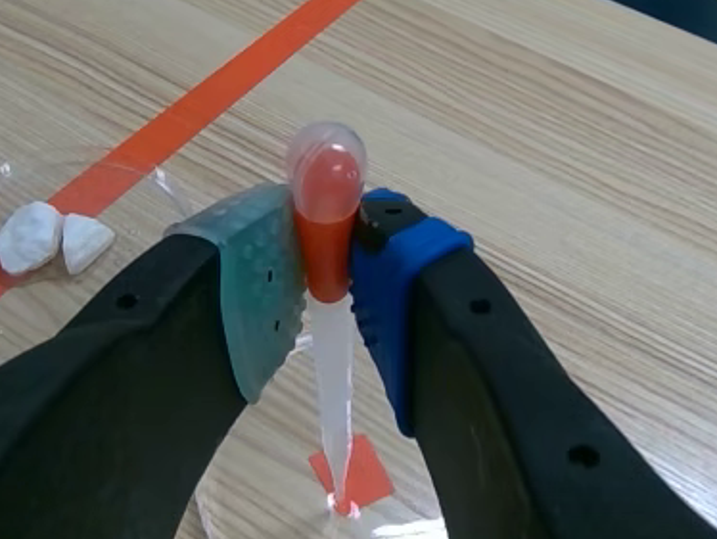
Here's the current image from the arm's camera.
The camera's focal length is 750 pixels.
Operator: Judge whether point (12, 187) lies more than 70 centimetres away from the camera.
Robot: Nope
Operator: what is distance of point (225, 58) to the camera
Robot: 34.4 centimetres
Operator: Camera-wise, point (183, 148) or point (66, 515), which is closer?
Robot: Point (66, 515)
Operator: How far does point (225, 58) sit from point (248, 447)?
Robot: 18.8 centimetres
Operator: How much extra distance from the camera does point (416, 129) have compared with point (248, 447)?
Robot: 9.1 centimetres
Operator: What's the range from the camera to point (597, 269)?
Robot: 29.0 centimetres
